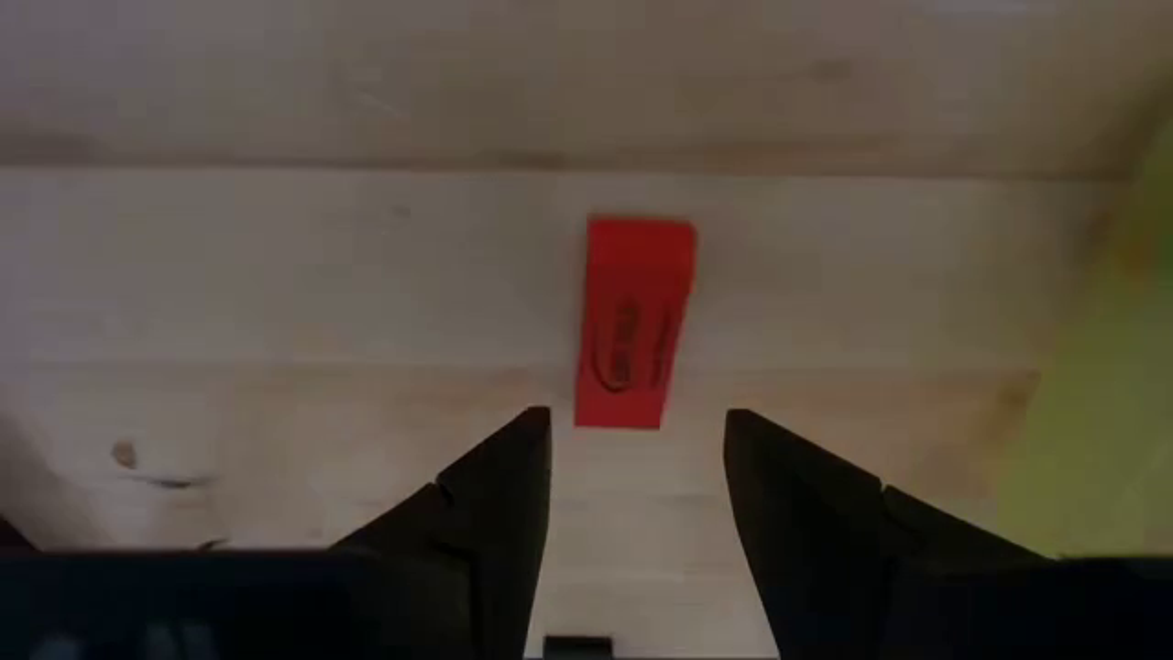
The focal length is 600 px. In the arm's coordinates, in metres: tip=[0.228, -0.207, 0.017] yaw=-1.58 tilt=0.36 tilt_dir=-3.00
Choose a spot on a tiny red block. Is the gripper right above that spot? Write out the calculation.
Tiny red block: pixel (635, 321)
Going straight down, the gripper lands at: (633, 363)
Error right in the image: about 0.000 m
Error up in the image: about 0.010 m
Image right, in the arm's axes = (cos(yaw), sin(yaw)) = (cos(-1.58), sin(-1.58)) = (-0.009, -1.000)
Image up, in the arm's axes = (-sin(yaw), cos(yaw)) = (1.000, -0.009)
Move = error right * image right + error up * image up = 0.000 * (-0.009, -1.000) + 0.010 * (1.000, -0.009) = (0.010, 0.000) m
Target = tip + move = (0.228, -0.207) + (0.010, 0.000) = (0.238, -0.207) m
Length of the move = sqrt(0.010^2 + 0.000^2) = 0.010 m
Lined up (within 0.02 m)? 0.010 < 0.02, so yes
